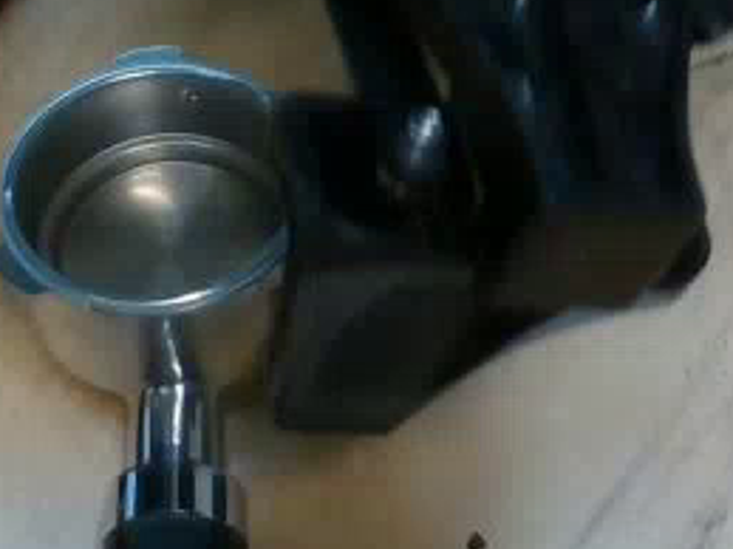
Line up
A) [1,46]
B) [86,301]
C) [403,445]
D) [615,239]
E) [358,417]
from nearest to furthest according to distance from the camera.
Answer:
1. [615,239]
2. [358,417]
3. [86,301]
4. [403,445]
5. [1,46]

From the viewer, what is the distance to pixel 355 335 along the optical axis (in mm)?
233

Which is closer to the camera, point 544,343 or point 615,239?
point 615,239

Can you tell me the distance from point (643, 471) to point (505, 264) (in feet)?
0.45

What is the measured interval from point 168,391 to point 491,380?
0.07 m

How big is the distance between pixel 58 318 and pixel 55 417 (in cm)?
3.3

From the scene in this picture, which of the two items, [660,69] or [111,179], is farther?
[111,179]

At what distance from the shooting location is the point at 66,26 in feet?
1.25

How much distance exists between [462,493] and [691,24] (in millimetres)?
139

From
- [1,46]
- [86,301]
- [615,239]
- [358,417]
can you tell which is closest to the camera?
[615,239]

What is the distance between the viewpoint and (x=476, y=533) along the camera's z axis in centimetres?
32.2

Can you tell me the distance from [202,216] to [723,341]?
0.347 feet

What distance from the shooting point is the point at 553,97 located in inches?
7.73

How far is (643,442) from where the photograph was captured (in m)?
0.33

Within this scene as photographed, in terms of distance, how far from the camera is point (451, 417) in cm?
33.4

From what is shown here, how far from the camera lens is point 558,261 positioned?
0.652 feet

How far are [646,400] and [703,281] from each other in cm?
3.0

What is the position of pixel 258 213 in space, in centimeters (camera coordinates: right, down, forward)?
(-2.1, -1.2, 33.2)

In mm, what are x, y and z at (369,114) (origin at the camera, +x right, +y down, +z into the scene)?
(0, -20, 220)

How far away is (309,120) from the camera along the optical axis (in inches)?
8.82

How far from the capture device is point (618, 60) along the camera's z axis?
20.1 cm

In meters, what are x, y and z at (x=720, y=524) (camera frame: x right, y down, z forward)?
(0.066, 0.047, 0.324)

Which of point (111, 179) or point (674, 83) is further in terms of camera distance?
point (111, 179)
